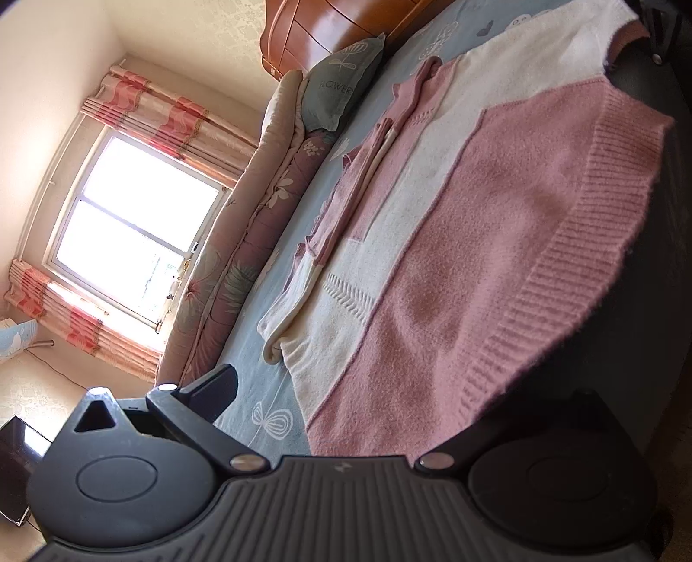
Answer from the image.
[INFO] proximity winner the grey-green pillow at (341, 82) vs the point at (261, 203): grey-green pillow at (341, 82)
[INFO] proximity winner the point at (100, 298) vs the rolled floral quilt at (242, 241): rolled floral quilt at (242, 241)
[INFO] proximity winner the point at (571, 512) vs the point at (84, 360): point at (571, 512)
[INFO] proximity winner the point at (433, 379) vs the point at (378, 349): point at (433, 379)
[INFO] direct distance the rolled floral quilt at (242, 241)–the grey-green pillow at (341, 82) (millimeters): 618
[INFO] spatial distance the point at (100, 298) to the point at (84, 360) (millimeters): 576
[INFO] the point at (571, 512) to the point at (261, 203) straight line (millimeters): 1102
